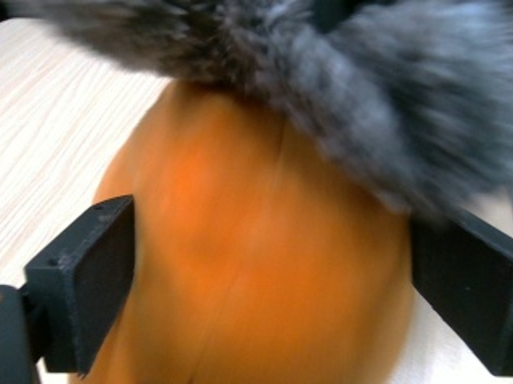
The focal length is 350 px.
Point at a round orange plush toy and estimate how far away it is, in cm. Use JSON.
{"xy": [270, 301], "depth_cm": 7.6}
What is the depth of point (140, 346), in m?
0.082
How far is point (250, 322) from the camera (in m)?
0.076
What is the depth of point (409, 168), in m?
0.063
